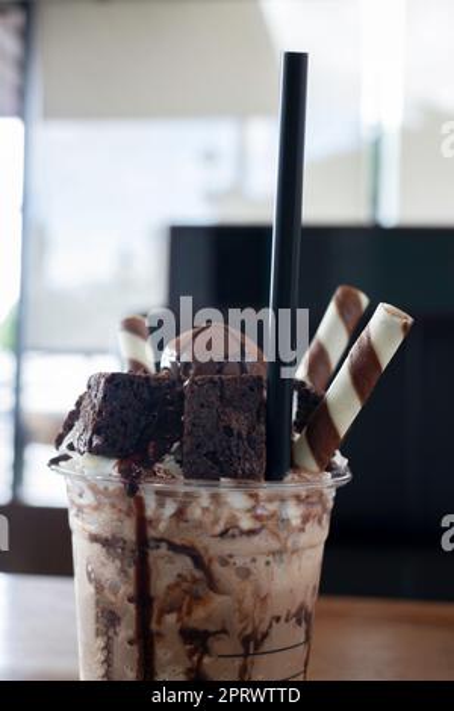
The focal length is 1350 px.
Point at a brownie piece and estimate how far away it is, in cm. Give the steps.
Pixel: (127, 415)
Edges: (64, 425), (182, 406)
Apparent size = √((182 − 64)² + (425 − 406)²) = 120 px
Actual size ≈ 3.9 cm
Distance = focal length × actual size ÷ apparent size = 1350 × 3.9 ÷ 120 = 43.9 cm
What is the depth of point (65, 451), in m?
0.47
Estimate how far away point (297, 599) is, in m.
0.46
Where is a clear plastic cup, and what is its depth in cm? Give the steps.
Pixel: (197, 577)
Edges: (76, 586), (318, 568)
Apparent size = √((318 − 76)² + (586 − 568)²) = 243 px
Actual size ≈ 8.0 cm
Distance = focal length × actual size ÷ apparent size = 1350 × 8.0 ÷ 243 = 44.4 cm
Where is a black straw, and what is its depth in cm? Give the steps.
Pixel: (285, 254)
Edges: (276, 478), (294, 52)
Apparent size = √((294 − 276)² + (478 − 52)²) = 426 px
Actual size ≈ 13.6 cm
Distance = focal length × actual size ÷ apparent size = 1350 × 13.6 ÷ 426 = 43.1 cm
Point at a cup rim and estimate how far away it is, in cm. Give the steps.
Pixel: (217, 484)
Edges: (50, 466), (344, 484)
Apparent size = √((344 − 50)² + (484 − 466)²) = 295 px
Actual size ≈ 10.0 cm
Distance = focal length × actual size ÷ apparent size = 1350 × 10.0 ÷ 295 = 45.8 cm
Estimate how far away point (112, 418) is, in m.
0.44
